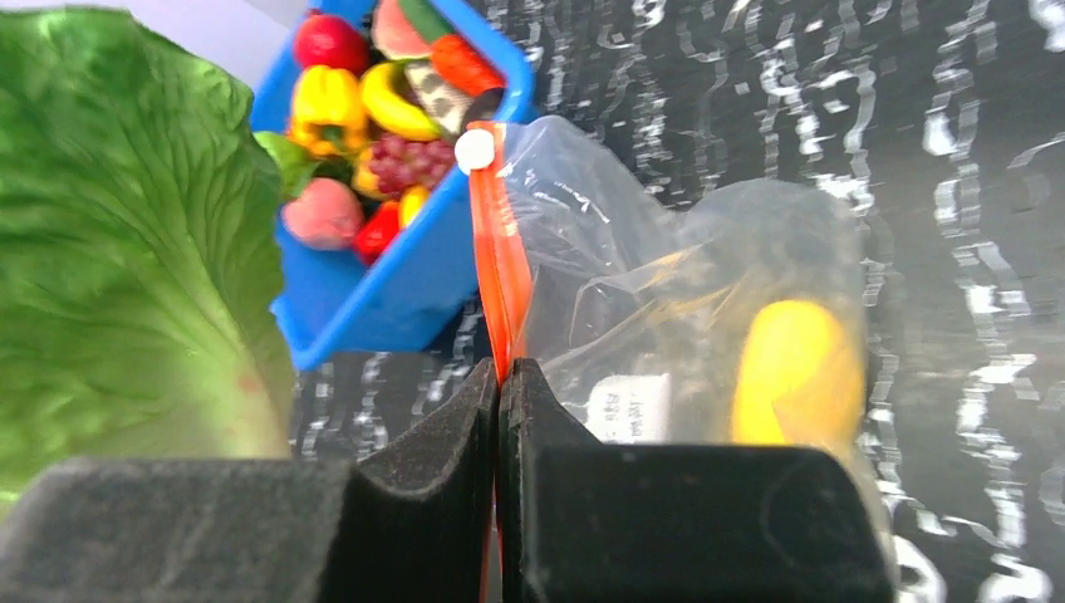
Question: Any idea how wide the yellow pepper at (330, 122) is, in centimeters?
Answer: 7.0 cm

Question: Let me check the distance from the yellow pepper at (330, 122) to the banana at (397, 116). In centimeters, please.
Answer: 7.0 cm

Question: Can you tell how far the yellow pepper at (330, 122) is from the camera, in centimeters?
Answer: 53.7 cm

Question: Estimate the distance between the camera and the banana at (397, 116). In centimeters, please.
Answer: 52.4 cm

